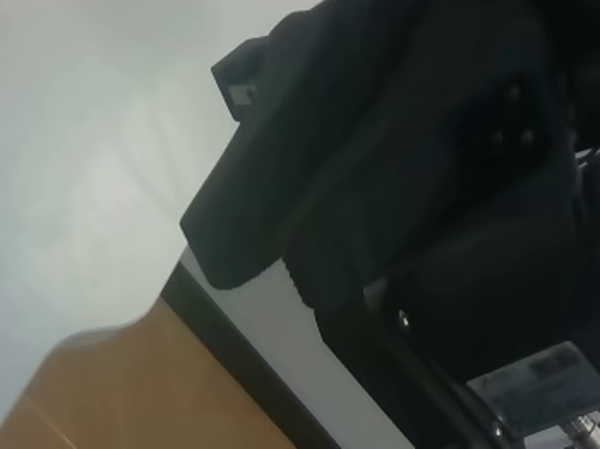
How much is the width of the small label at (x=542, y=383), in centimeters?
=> Just about 4.8 centimetres.
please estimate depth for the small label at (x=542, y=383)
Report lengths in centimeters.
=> About 44.3 centimetres.
